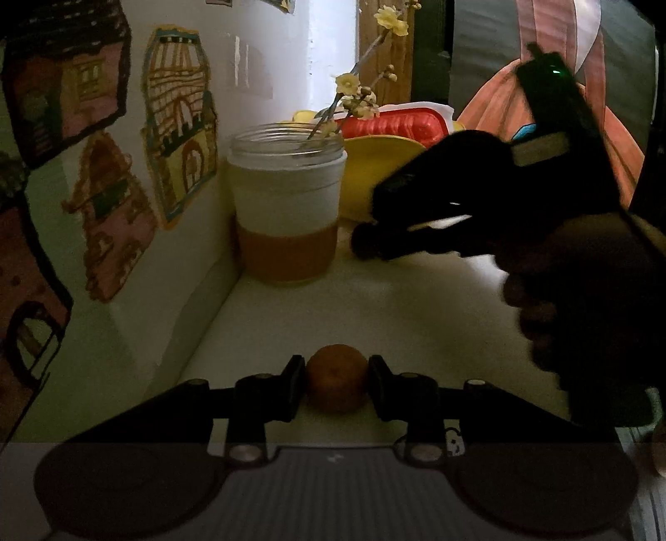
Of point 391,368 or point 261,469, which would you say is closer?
point 261,469

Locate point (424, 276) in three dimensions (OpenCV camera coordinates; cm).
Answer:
(7.2, -0.9, 24.3)

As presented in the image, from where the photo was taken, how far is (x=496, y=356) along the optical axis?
17.8cm

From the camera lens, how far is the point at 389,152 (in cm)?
21.6

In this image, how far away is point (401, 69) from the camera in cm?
34.0

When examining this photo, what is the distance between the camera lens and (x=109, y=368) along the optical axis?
90 mm

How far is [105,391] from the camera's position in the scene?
0.087m

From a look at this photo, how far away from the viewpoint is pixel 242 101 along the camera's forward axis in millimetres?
193

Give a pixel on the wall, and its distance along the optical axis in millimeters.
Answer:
[125, 167], 91 millimeters

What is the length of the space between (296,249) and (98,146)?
0.146 m

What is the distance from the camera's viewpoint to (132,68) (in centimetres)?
7.7

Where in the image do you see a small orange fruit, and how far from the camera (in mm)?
(337, 383), 133 mm

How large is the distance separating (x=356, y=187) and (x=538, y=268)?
171 mm

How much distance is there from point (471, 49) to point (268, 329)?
64.6cm

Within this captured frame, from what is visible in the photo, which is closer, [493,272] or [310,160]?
[310,160]

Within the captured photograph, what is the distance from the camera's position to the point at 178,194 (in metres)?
0.135

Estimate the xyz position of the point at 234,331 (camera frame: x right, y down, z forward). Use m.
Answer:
(-0.064, 0.028, 0.188)

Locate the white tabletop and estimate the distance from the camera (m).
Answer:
[416, 316], 0.206 m

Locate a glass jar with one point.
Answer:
(287, 208)

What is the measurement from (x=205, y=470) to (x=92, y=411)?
70 mm

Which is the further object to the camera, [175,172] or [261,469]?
[175,172]

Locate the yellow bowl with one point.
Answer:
(371, 175)
